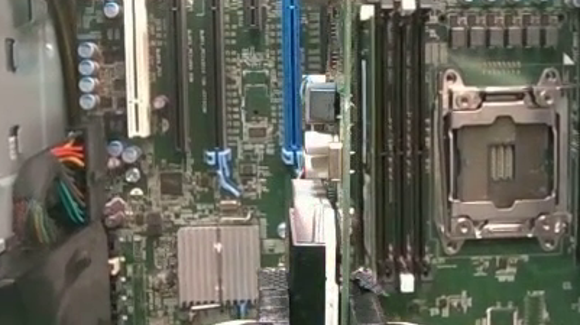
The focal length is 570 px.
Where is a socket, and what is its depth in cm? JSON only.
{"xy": [502, 155], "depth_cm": 31.5}
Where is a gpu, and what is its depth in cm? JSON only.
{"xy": [313, 308], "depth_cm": 12.3}
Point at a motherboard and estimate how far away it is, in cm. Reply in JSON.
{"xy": [246, 49], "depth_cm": 30.9}
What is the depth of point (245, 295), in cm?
31.2
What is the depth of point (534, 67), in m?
0.314
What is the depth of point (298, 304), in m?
0.123
